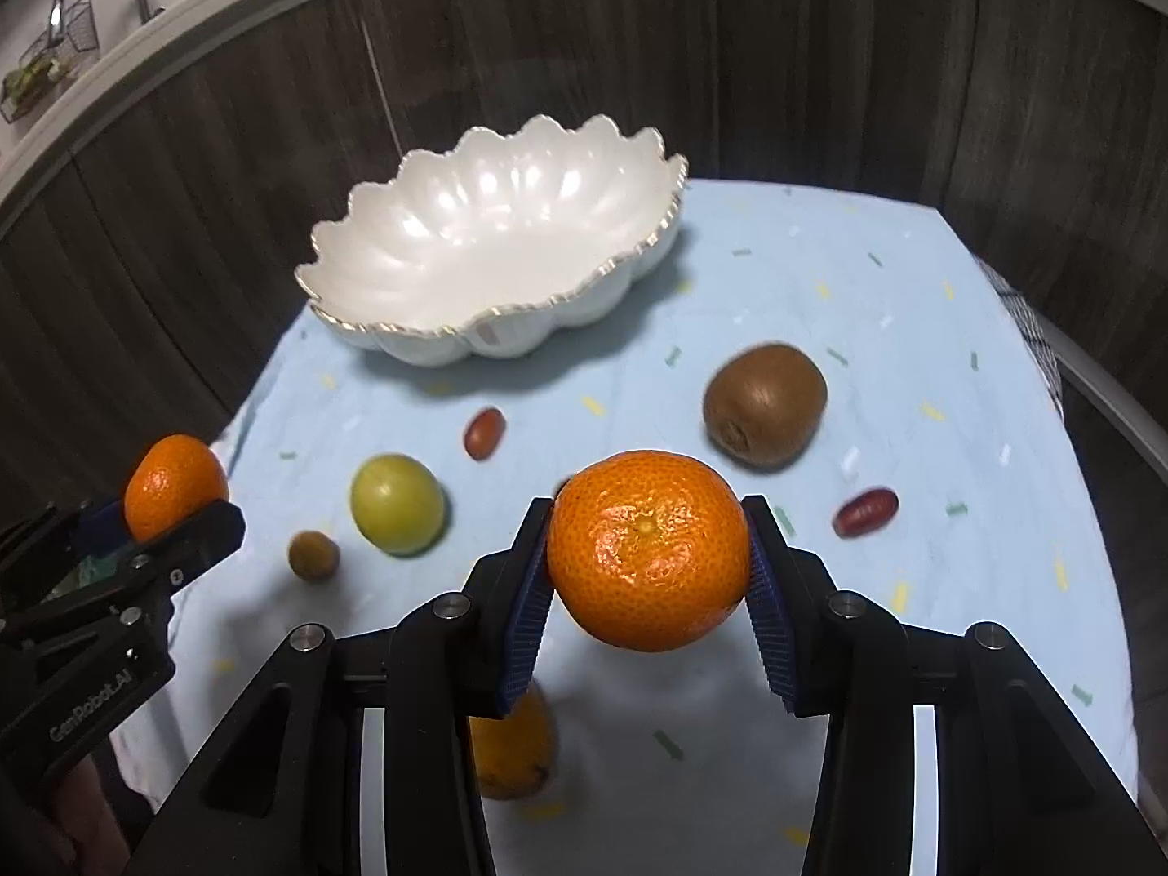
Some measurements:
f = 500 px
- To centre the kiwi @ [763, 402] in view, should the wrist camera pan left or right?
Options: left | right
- right
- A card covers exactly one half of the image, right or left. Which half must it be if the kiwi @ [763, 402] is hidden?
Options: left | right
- right
